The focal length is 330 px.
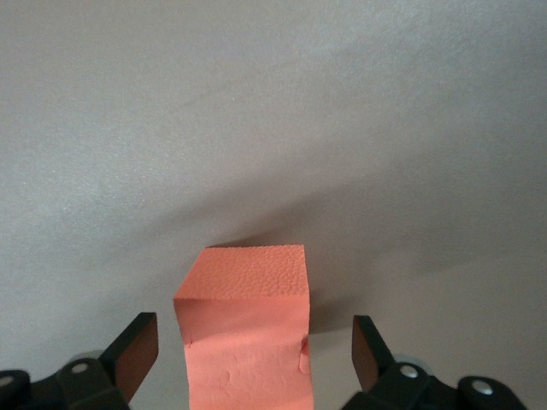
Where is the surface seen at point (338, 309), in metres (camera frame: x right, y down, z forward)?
(0.038, 0.061, 0.200)

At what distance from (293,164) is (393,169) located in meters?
0.054

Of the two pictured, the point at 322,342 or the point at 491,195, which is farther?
the point at 322,342

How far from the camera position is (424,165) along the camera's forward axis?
0.176 metres

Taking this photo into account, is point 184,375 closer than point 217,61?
No

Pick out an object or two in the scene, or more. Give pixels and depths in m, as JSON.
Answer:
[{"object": "orange block", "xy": [246, 329], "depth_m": 0.139}]

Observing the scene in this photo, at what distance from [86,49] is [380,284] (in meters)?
0.205

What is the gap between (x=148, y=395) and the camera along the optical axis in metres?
0.225

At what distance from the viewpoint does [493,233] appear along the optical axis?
18.3cm

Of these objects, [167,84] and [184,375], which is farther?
[184,375]

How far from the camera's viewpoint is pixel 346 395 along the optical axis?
0.711 feet

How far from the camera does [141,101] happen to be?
174mm

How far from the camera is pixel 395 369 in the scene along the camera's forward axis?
0.107 meters

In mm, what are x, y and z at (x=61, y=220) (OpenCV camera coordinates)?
(-127, 7, 194)

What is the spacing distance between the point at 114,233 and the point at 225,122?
0.093 m

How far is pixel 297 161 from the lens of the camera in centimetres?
17.9

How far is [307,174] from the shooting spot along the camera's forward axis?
0.180 m

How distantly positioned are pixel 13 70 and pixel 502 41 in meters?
0.249
